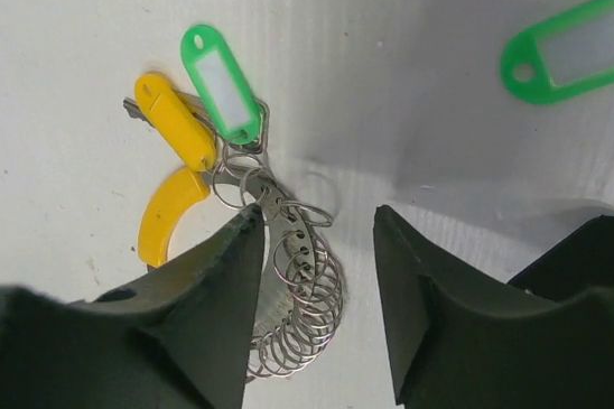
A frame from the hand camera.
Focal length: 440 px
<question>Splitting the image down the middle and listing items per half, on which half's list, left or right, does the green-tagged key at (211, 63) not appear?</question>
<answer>right</answer>
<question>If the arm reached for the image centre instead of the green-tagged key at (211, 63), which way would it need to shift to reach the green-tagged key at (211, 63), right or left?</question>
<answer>left</answer>
